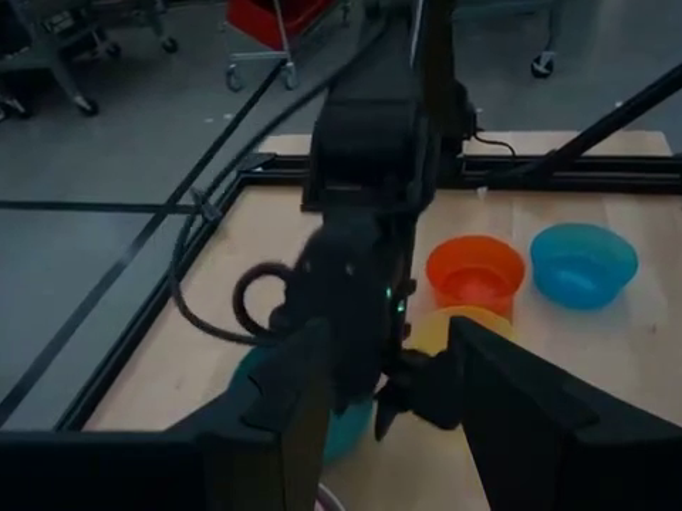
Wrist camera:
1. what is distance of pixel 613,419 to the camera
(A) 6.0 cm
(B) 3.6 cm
(A)
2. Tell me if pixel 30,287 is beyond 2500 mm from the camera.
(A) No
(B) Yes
(A)
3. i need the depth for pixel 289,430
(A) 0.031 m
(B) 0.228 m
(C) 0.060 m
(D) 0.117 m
(C)
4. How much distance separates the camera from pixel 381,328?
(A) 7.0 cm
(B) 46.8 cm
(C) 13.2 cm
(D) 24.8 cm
(D)
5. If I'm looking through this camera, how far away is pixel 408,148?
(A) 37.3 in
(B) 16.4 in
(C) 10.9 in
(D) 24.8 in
(C)
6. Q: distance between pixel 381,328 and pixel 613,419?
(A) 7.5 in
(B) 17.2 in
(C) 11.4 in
(A)
